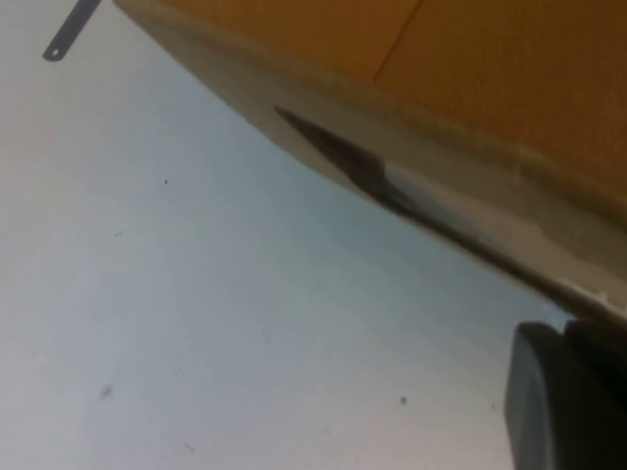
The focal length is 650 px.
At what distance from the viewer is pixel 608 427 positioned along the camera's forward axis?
6.3 cm

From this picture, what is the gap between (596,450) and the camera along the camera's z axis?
0.048 meters

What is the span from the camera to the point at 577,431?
60 millimetres

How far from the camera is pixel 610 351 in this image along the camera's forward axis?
95 mm

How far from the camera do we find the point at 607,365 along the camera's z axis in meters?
0.090
